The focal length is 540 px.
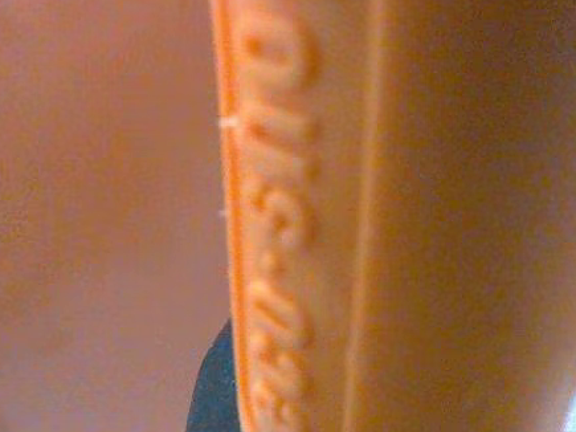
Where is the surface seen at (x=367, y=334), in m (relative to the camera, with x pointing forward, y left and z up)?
(0.055, -0.008, -0.012)

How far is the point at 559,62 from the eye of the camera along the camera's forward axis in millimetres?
44

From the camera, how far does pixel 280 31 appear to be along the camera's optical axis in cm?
4.9

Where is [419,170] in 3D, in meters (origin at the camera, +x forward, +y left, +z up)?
(0.048, -0.012, 0.004)

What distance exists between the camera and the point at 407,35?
0.146ft

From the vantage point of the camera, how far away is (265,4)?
1.96 inches

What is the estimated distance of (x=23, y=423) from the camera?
0.882m

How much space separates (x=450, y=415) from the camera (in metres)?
0.057

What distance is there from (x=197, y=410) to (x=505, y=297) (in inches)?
1.76

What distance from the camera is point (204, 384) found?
0.077 meters

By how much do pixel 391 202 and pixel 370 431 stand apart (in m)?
0.026

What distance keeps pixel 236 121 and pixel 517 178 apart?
2.8cm

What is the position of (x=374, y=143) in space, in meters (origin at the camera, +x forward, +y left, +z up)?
(0.049, -0.008, 0.006)

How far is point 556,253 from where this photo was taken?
5.1 cm

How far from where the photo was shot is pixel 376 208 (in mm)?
50
